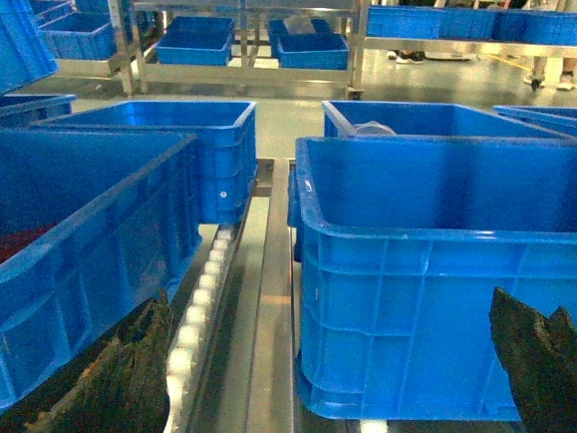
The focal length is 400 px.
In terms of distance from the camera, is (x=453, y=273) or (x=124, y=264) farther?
(x=124, y=264)

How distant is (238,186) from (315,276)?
16.69 inches

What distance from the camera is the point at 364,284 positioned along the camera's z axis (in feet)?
0.861

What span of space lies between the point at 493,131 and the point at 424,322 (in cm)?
67.1

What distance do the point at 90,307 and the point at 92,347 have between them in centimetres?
24.3

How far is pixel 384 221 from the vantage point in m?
0.589

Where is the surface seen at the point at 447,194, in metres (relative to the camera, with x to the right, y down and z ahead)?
(0.232, -0.033, 0.579)

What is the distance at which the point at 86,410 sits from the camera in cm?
6.8

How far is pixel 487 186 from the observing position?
22.63 inches

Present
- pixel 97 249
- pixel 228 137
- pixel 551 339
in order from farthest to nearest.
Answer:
1. pixel 228 137
2. pixel 97 249
3. pixel 551 339

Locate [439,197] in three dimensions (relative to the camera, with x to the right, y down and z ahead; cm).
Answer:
(22.1, -2.8, 58.0)

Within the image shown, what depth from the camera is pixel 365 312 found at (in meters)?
0.271

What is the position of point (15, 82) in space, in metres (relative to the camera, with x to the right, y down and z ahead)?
(-0.551, -0.271, 0.825)

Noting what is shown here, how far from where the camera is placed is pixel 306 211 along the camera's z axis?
28.1 centimetres

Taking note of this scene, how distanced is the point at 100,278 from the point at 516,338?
0.293 metres

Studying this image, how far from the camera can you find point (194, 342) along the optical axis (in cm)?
41.7

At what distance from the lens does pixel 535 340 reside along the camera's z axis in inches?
3.24

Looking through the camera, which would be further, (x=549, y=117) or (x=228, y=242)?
(x=549, y=117)

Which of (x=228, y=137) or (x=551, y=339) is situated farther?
(x=228, y=137)

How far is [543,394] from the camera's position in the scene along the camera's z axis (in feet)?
0.266

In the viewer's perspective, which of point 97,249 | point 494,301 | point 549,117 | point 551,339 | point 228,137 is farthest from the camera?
point 549,117

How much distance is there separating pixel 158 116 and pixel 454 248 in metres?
0.896

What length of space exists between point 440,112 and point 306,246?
2.737ft
